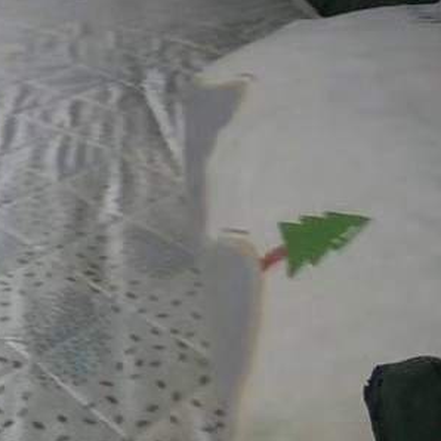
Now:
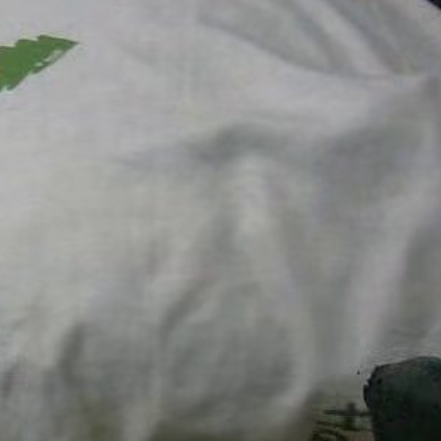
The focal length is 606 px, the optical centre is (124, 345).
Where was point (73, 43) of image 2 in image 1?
[367, 219]
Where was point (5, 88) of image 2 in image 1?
[306, 263]
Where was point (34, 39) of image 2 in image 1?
[321, 215]
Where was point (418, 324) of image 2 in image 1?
out of view
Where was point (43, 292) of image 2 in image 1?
out of view
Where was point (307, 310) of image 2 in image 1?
out of view
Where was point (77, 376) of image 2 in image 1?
out of view
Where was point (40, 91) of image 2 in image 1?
[345, 265]
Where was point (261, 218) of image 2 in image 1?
out of view
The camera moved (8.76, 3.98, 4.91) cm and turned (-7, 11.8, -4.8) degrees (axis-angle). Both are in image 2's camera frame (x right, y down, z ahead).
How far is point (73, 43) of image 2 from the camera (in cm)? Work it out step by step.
Match in image 1: (367, 219)
Lens distortion: small
Corrected for the turn = (367, 219) rotated by (7, -11.8, 4.8) degrees = (249, 165)
Parallax in x = 249 - 73 = 176 px
Pixels from centre = 249 - 124 = 125 px
Depth = (focal length · move right - pixels from centre · move ahead) / parallax = (606 · 8.76 - 125 · 4.91) / 176 = (5308.56 - 613.75) / 176 = 4694.81 / 176 = 26.7 cm
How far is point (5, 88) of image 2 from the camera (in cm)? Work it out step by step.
Match in image 1: (306, 263)
Lens distortion: small
Corrected for the turn = (306, 263) rotated by (7, -11.8, 4.8) degrees = (188, 201)
Parallax in x = 188 - 5 = 183 px
Pixels from centre = 188 - 124 = 64 px
Depth = (focal length · move right - pixels from centre · move ahead) / parallax = (606 · 8.76 - 64 · 4.91) / 183 = (5308.56 - 314.24) / 183 = 4994.32 / 183 = 27.3 cm
